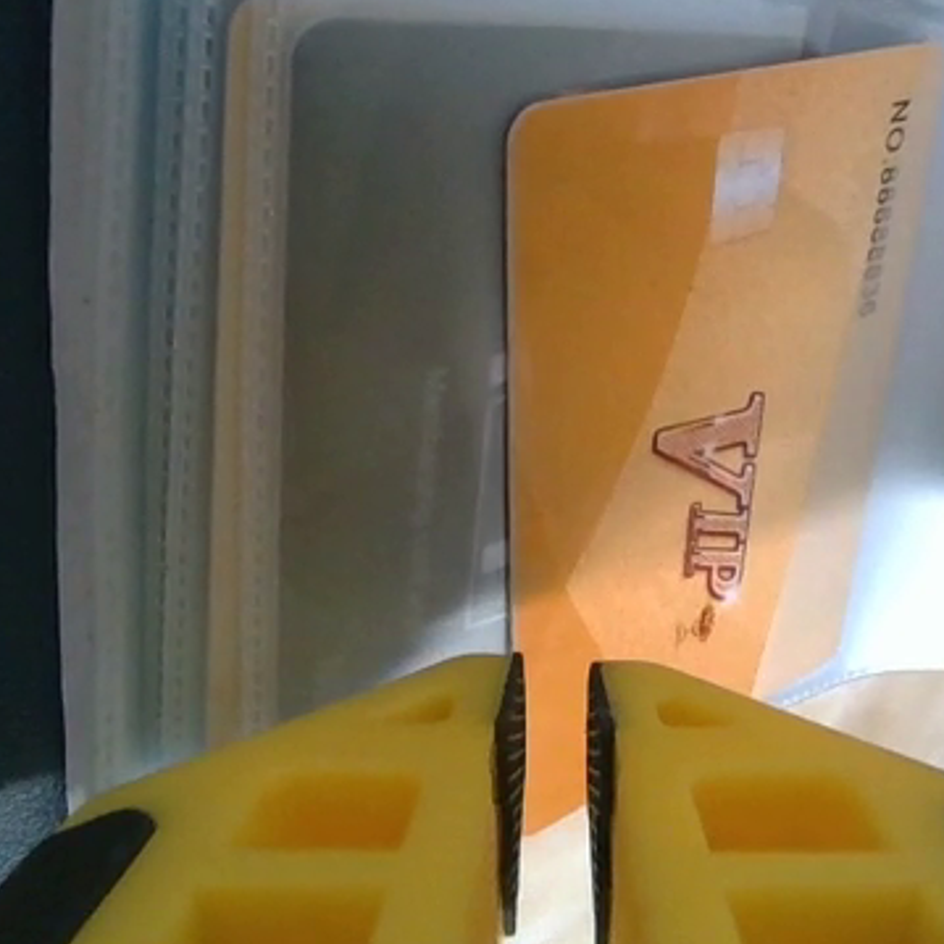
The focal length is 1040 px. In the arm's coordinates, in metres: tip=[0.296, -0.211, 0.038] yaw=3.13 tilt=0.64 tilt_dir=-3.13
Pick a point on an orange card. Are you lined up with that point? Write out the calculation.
Orange card: at (711, 230)
Where the gripper would land if it went straight down: (481, 627)
Error right in the picture ~ 0.027 m
Error up in the picture ~ 0.037 m
Picture right, in the arm's axes = (cos(yaw), sin(yaw)) = (cos(3.13), sin(3.13)) = (-1.000, 0.012)
Picture up, in the arm's axes = (-sin(yaw), cos(yaw)) = (-0.012, -1.000)
Move = error right * picture right + error up * picture up = 0.027 * (-1.000, 0.012) + 0.037 * (-0.012, -1.000) = (-0.027, -0.037) m
New position = tip + move = (0.296, -0.211) + (-0.027, -0.037) = (0.269, -0.248) m
Length of the move = sqrt((-0.027)**2 + (-0.037)**2) = 0.046 m
Lined up (within 0.02 m)? 0.046 >= 0.02, so no
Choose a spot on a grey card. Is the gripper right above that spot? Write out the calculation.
Grey card: at (401, 111)
Where the gripper would land if it went straight down: (481, 627)
Error right in the picture ~ -0.005 m
Error up in the picture ~ 0.052 m
Picture right, in the arm's axes = (cos(yaw), sin(yaw)) = (cos(3.13), sin(3.13)) = (-1.000, 0.012)
Picture up, in the arm's axes = (-sin(yaw), cos(yaw)) = (-0.012, -1.000)
Move = error right * picture right + error up * picture up = -0.005 * (-1.000, 0.012) + 0.052 * (-0.012, -1.000) = (0.004, -0.052) m
New position = tip + move = (0.296, -0.211) + (0.004, -0.052) = (0.300, -0.263) m
Length of the move = sqrt(0.004**2 + (-0.052)**2) = 0.052 m
Lined up (within 0.02 m)? 0.052 >= 0.02, so no
